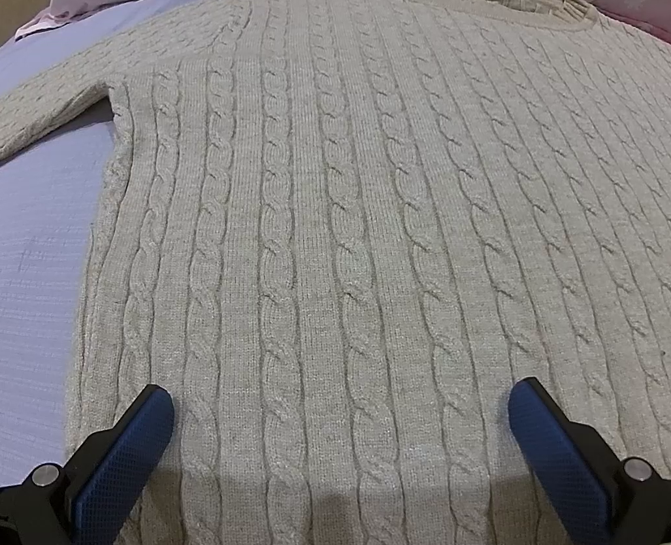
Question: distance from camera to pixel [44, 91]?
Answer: It's about 20.7 cm away.

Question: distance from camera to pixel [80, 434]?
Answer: It's about 9.7 cm away.

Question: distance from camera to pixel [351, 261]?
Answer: It's about 12.8 cm away.

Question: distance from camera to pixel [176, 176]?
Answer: It's about 15.0 cm away.

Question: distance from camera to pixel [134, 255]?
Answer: It's about 13.0 cm away.

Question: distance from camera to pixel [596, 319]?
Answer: It's about 11.5 cm away.

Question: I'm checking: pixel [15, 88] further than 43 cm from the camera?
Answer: no

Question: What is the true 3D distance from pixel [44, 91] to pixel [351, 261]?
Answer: Roughly 25.5 cm in a straight line.

